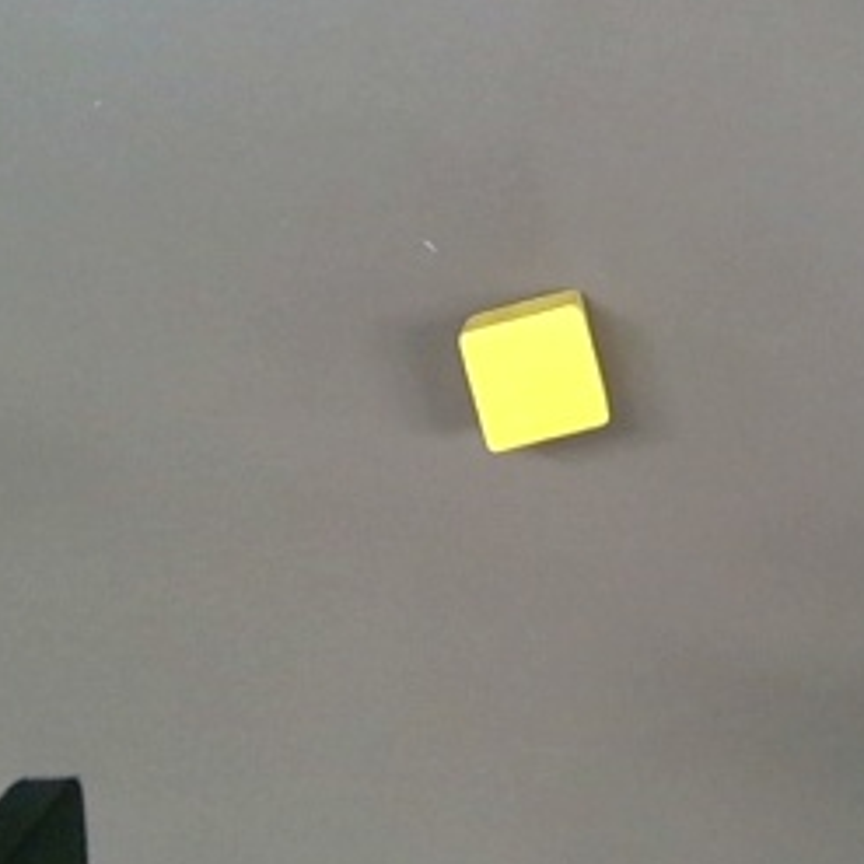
To grasp the block, the gripper must open about 53 millimeters.
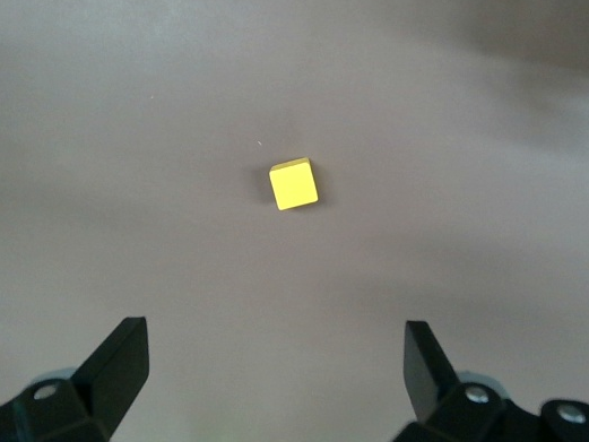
To grasp the yellow block, the gripper must open about 52 millimeters.
